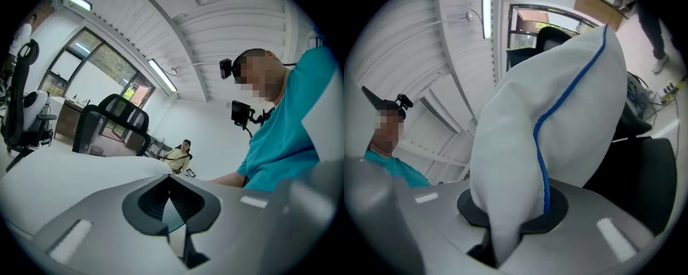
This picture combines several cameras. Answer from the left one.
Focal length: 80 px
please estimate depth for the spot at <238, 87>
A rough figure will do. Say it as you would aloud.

One hundred forty-four centimetres.

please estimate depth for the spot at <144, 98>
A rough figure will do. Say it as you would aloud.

Two hundred ninety-nine centimetres.

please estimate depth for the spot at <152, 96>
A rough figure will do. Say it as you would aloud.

Two hundred ninety-five centimetres.

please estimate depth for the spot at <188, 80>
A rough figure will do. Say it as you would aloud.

Two hundred twenty centimetres.

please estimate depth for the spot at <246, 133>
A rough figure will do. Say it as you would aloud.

One hundred sixty centimetres.

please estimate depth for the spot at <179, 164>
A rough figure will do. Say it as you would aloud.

One hundred sixty-seven centimetres.

